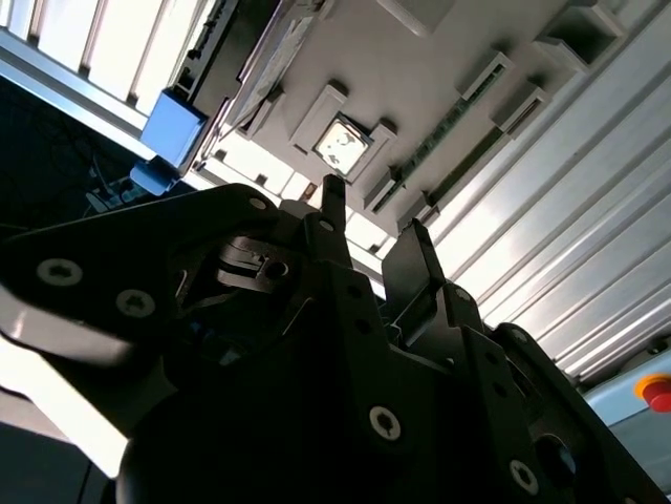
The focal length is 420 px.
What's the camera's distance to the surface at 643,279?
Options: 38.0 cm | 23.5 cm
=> 38.0 cm
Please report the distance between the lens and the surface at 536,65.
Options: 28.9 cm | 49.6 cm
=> 28.9 cm
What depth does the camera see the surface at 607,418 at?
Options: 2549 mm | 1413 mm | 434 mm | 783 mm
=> 434 mm
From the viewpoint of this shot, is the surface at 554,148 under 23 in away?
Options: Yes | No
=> Yes
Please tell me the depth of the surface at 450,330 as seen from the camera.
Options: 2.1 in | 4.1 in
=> 4.1 in
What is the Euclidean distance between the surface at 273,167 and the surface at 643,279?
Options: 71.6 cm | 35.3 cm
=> 35.3 cm
